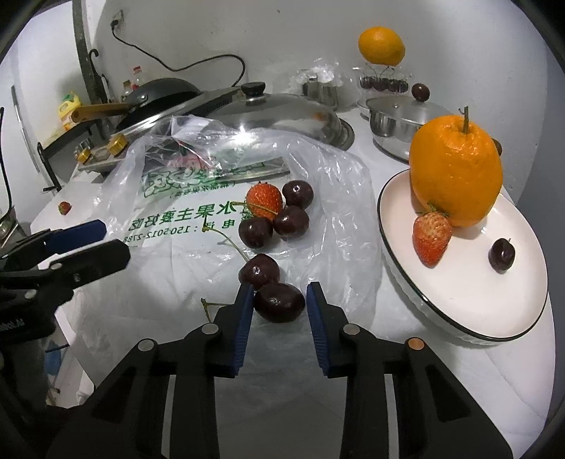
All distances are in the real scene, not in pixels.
distance from the spot at <160, 84> to the spot at <166, 216> is roughly 46.5 cm
In camera coordinates, the spot at <166, 216> has a depth of 23.8 cm.
Relative to the camera, the spot at <316, 48> sits at a depth of 41.0 cm.
